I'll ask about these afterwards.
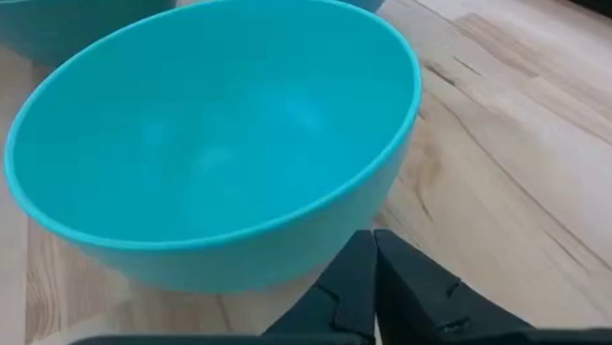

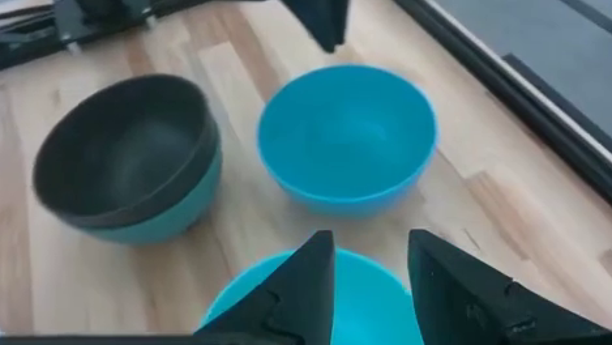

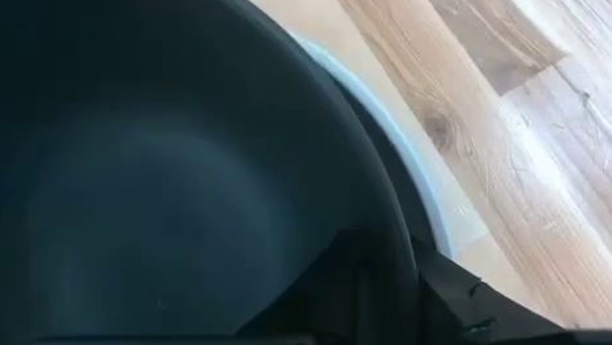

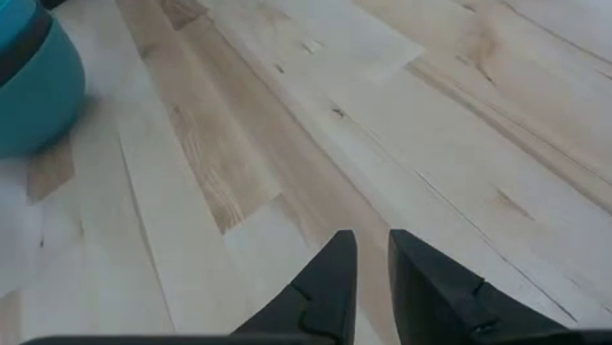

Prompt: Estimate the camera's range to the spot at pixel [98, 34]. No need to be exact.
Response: 50 cm.

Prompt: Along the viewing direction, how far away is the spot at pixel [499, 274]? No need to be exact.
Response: 18 cm.

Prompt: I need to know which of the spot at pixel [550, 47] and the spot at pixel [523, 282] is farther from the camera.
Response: The spot at pixel [550, 47].

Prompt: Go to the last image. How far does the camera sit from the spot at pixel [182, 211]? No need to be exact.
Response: 28 cm.

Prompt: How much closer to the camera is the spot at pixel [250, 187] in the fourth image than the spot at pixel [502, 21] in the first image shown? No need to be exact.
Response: 5 cm.

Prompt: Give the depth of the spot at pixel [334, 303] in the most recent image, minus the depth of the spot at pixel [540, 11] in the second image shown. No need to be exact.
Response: -186 cm.

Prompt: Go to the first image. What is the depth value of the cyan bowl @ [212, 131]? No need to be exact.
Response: 22 cm.

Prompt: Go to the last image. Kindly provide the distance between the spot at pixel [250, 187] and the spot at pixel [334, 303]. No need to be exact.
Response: 20 cm.

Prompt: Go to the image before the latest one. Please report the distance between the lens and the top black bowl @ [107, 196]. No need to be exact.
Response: 15 cm.

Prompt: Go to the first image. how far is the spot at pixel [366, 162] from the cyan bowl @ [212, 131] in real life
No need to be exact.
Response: 8 cm.

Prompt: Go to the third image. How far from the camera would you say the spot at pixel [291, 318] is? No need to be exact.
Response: 6 cm.

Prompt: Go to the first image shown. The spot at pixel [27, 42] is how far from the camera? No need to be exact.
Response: 28 cm.

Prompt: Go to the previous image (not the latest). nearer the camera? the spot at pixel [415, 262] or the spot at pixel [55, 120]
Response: The spot at pixel [415, 262].

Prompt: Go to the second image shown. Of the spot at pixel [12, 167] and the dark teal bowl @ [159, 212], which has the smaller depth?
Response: The dark teal bowl @ [159, 212].

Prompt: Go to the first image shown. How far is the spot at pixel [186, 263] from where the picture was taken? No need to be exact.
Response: 12 cm.

